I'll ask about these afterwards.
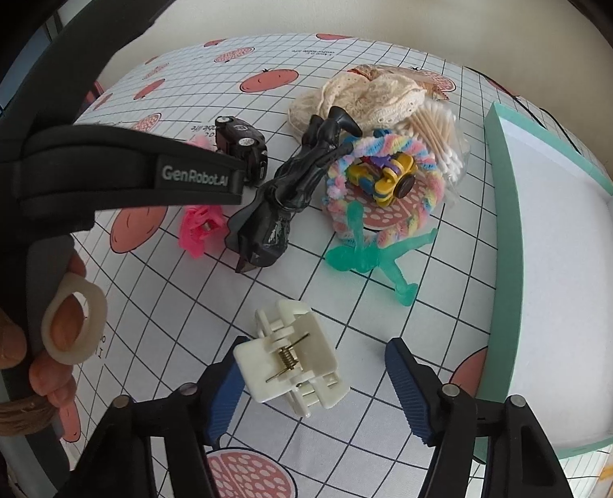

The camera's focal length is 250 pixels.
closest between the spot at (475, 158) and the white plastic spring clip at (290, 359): the white plastic spring clip at (290, 359)
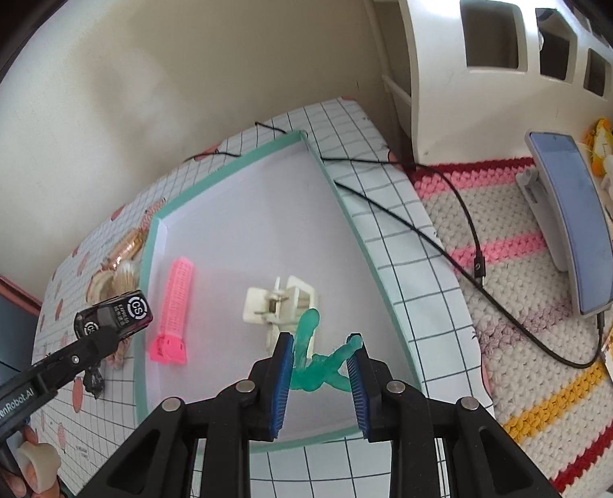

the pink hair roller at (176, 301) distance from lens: 0.204 meters
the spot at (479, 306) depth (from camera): 0.143 meters
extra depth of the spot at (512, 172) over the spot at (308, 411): 0.044 meters
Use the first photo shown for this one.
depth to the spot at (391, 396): 0.105 meters
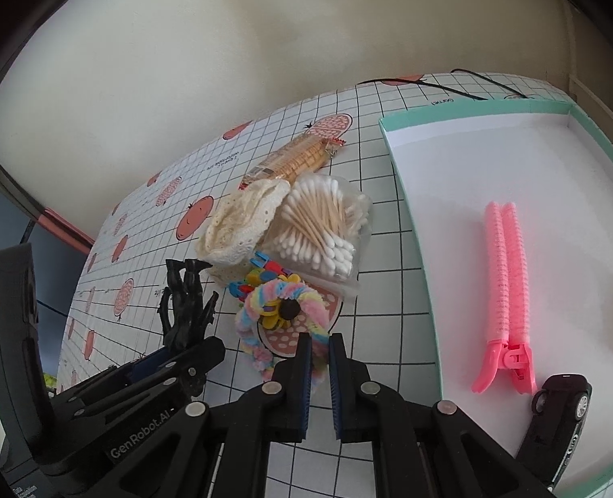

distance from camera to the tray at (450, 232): 0.141 meters
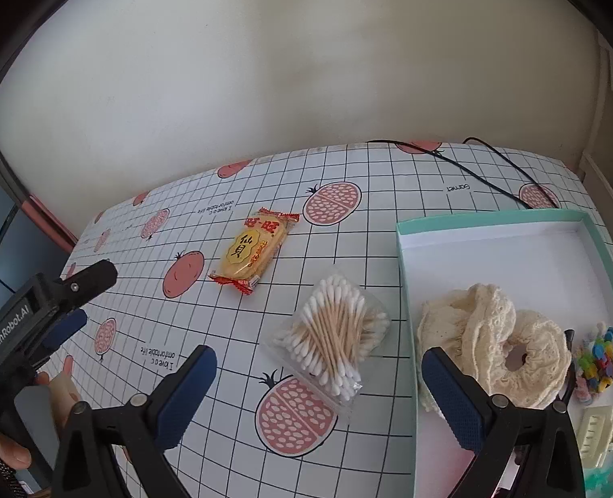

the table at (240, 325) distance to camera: 0.211 meters
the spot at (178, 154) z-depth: 0.481 meters
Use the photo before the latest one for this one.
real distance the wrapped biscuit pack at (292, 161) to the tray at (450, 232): 0.143 meters
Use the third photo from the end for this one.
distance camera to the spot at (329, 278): 0.186 meters
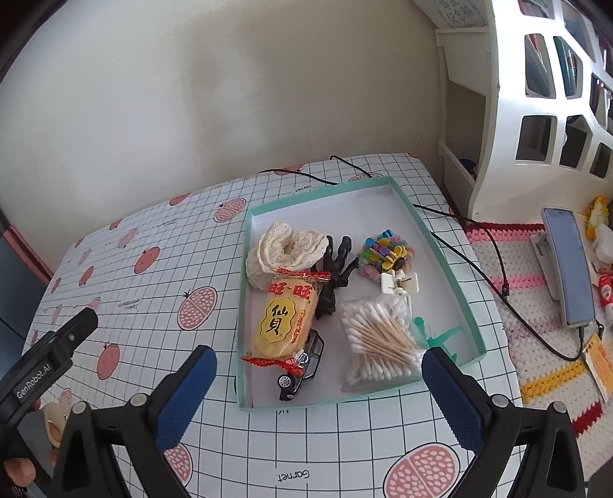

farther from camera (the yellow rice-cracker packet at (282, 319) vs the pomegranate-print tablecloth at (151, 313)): the pomegranate-print tablecloth
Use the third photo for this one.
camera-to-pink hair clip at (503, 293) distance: 0.088 meters
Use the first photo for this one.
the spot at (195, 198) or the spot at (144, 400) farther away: the spot at (144, 400)
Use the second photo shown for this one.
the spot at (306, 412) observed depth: 0.138 meters
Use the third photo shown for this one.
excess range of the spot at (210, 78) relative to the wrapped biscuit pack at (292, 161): 0.171 meters
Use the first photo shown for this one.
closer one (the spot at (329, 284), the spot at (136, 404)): the spot at (136, 404)
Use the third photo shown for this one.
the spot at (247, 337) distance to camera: 0.135 meters
